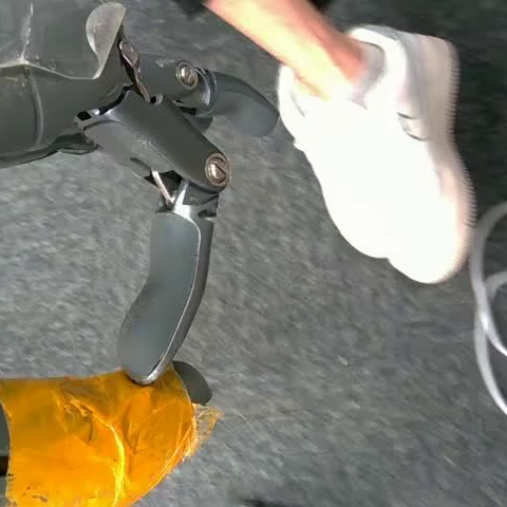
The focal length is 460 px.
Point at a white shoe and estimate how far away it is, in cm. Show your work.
Position in the image: (373, 137)
Opposite edges: (312, 165), (455, 148)
Apparent size = √((455 − 312)² + (165 − 148)²) = 144 px
Actual size ≈ 15.6 cm
Depth = focal length × actual size ÷ apparent size = 460 × 15.6 ÷ 144 = 49.8 cm
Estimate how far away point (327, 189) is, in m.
0.571
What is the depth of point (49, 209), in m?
0.948
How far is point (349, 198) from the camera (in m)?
0.532
